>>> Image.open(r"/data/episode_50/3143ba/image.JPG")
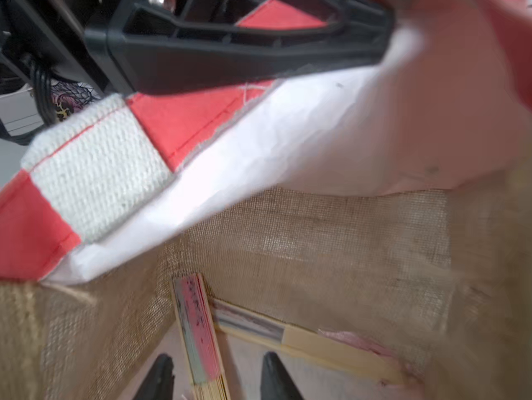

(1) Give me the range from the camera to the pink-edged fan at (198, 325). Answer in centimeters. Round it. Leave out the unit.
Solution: 29
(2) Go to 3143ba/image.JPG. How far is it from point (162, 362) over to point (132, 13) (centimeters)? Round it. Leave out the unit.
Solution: 9
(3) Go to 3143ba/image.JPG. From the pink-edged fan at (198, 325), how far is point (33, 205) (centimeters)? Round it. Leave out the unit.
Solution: 23
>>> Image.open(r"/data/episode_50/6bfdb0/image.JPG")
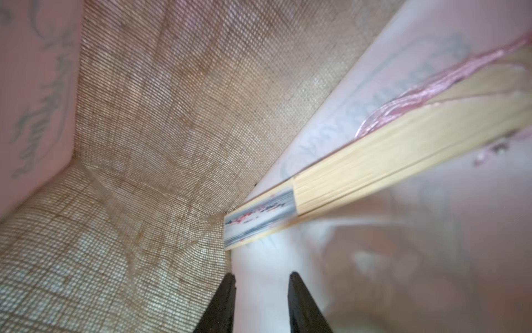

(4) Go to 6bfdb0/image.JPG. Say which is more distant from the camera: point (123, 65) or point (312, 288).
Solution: point (312, 288)
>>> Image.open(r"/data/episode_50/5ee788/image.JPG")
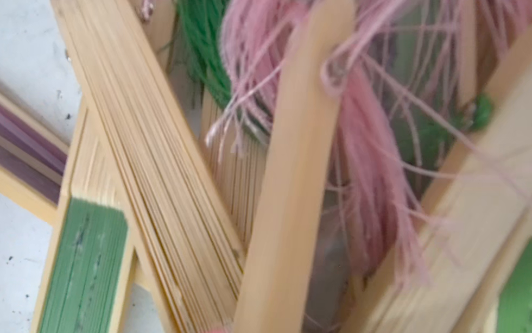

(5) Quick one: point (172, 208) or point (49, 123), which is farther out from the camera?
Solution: point (49, 123)
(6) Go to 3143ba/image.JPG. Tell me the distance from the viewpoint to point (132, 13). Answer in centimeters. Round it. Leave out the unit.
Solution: 7
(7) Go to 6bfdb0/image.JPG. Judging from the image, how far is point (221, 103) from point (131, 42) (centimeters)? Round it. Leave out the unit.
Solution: 6
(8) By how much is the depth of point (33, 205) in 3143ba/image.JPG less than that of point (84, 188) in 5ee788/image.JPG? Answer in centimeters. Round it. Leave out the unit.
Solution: 2
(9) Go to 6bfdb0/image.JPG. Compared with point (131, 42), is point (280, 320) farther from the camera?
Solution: yes
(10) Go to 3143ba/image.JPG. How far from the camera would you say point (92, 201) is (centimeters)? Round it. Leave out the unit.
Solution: 9
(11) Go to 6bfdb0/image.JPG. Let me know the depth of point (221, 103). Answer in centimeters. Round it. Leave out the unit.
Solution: 13
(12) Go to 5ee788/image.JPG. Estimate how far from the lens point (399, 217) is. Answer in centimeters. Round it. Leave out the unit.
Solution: 10
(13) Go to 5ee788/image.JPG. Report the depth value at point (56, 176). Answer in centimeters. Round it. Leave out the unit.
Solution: 14
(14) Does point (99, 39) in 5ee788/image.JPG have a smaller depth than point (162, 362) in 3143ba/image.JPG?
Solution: no
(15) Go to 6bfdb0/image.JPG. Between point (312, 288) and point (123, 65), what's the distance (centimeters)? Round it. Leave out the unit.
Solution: 18
